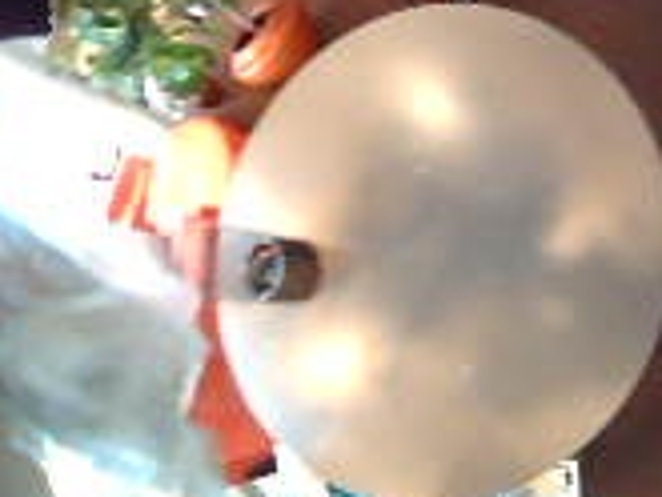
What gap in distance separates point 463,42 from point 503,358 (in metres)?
0.475

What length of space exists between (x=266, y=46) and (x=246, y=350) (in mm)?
1638

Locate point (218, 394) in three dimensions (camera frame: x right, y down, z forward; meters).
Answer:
(-0.432, 0.596, 1.154)

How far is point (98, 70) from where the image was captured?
0.772 metres

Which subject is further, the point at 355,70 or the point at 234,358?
the point at 234,358

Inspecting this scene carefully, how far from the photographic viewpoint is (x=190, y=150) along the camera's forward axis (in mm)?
1981

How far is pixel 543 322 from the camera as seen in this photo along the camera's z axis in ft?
1.020

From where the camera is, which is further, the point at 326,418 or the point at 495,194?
the point at 326,418

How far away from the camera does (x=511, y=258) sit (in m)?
0.342

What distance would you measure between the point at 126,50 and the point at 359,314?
1.065 metres

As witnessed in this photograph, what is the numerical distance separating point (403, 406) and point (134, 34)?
1.228 meters

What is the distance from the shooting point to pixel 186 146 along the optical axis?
2058mm

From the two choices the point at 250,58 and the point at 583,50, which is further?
the point at 250,58

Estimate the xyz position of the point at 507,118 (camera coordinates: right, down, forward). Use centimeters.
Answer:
(24.3, -16.3, 34.1)

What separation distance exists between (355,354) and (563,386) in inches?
11.49

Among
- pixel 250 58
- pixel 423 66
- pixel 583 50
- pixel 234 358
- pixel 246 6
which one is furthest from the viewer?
pixel 246 6

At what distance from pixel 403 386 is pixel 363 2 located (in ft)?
7.354

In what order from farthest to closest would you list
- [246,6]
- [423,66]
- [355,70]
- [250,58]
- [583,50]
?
[246,6] → [250,58] → [355,70] → [423,66] → [583,50]

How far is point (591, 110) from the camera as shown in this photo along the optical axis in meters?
0.262

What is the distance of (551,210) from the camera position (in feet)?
1.007

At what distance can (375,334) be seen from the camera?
46.2 cm

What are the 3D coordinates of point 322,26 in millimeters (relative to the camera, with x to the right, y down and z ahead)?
(-86, -1676, 1871)

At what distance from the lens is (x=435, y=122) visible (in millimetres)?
419
